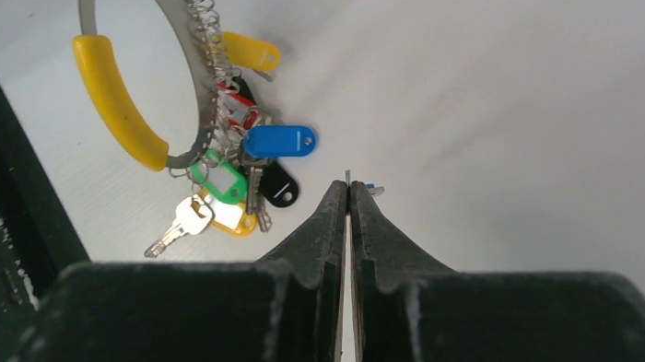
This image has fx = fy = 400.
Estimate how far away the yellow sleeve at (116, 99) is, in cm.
18.5
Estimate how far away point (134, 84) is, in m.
0.31
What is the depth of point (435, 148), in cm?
26.5
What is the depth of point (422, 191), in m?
0.26
